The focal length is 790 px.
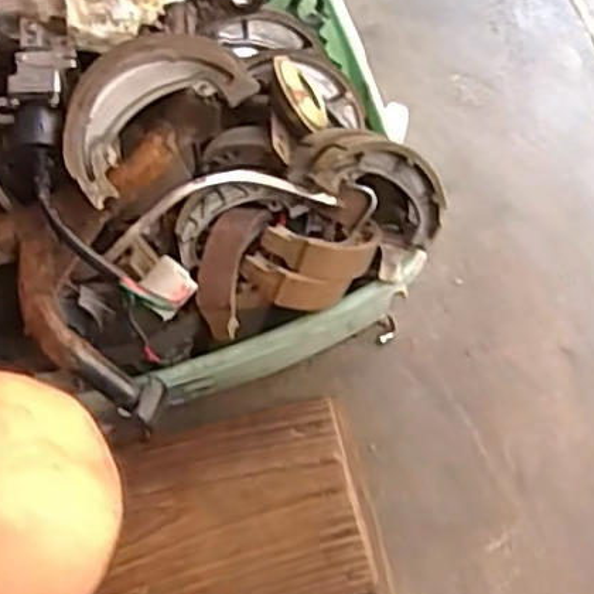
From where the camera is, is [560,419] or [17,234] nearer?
[17,234]

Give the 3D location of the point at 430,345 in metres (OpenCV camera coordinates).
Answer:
(0.129, 0.046, 0.745)

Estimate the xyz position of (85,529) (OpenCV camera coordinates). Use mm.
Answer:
(-80, 90, 326)

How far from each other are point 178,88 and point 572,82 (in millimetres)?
518

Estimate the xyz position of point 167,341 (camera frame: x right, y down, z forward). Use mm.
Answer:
(-88, 31, 577)

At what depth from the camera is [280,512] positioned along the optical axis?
1.955 ft

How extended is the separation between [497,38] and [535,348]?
364 millimetres

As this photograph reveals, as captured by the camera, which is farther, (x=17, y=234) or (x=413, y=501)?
(x=413, y=501)

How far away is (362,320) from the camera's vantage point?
2.375ft

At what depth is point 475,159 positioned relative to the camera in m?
0.808

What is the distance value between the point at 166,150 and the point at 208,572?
299 mm

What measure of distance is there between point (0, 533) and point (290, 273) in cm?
27.6

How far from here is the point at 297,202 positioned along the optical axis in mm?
598

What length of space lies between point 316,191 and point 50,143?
0.177m

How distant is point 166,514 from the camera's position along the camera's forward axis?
602mm

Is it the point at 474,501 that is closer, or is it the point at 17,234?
the point at 17,234

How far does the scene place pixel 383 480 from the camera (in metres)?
0.702

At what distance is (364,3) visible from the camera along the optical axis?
0.879m

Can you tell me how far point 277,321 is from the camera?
594 mm

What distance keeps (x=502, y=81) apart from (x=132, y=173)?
0.494 m

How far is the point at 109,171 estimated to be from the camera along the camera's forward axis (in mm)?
505
